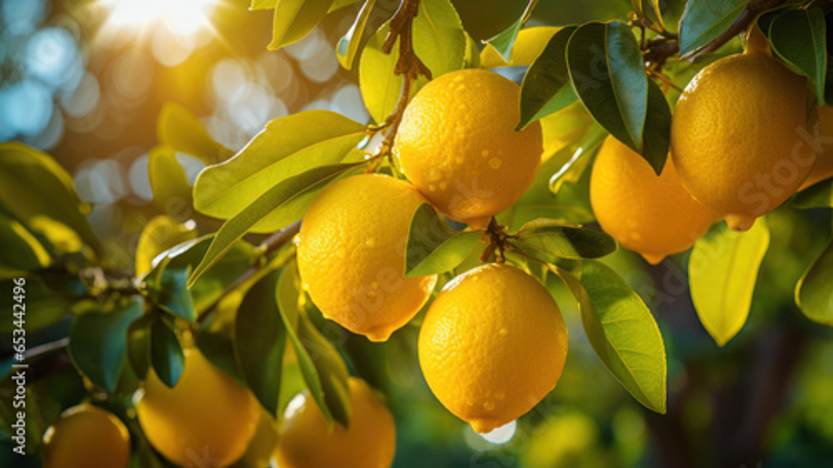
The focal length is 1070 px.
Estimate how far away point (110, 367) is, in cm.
60.1
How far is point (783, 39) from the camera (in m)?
0.439
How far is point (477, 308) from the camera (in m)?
0.459
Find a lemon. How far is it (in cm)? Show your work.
Location: (743, 135)
Edge pixels: (735, 229), (752, 40)
Size in the image = sqrt((752 - 735)^2 + (229 - 40)^2) = 190 px
True size: about 7.9 cm
Depth = focal length * true size / size in the image = 1070 * 7.9 / 190 = 44.5 cm
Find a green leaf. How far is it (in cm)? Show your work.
Location: (275, 162)
Edge pixels: (195, 207), (352, 120)
Size in the image = sqrt((352 - 195)^2 + (207 - 120)^2) = 179 px
True size: about 8.7 cm
Depth = focal length * true size / size in the image = 1070 * 8.7 / 179 = 52.0 cm
